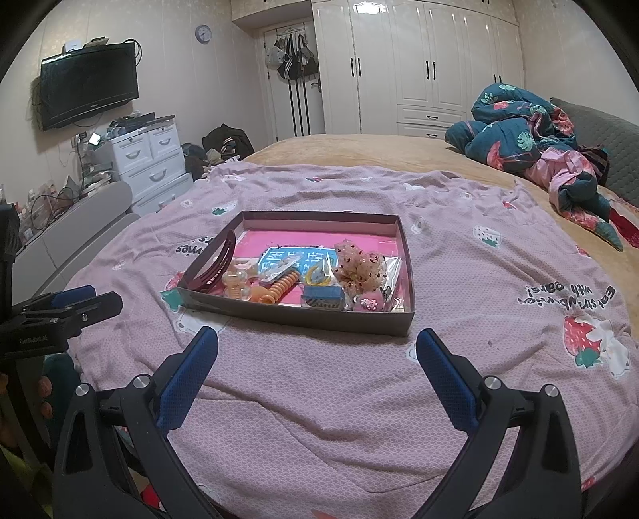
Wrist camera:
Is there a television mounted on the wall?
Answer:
Yes, on the left.
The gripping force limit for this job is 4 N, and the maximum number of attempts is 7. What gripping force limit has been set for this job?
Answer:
4 N
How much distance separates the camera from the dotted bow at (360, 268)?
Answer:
30.7 cm
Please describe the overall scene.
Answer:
The photo shows a bedroom in which a pinkish-purple quilt with strawberry designs is spread over a bed. An open box of small accessories rests on the quilt, with black and blue gripper jaws in the foreground. White wardrobes, a television and a crumpled blue patterned blanket are visible further back.
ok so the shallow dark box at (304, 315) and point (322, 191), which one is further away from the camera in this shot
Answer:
Point (322, 191)
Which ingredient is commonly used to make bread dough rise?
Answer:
Yeast
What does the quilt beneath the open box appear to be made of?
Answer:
Soft fabric
